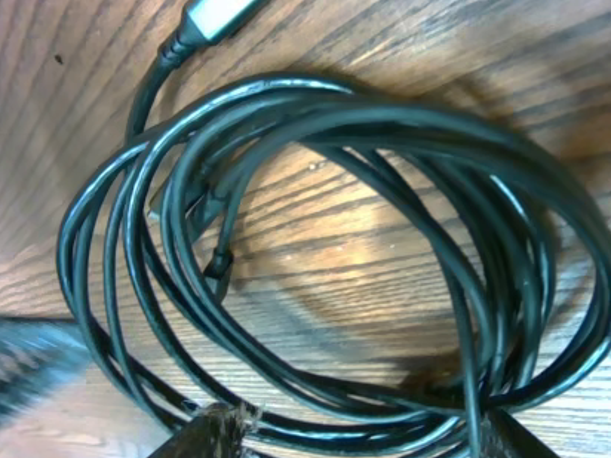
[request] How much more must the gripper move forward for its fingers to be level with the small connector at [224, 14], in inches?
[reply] 2.3 in.
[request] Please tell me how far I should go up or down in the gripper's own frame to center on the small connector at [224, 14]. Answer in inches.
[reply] Up by 3.0 in.
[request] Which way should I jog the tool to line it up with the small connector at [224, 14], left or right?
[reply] Left.
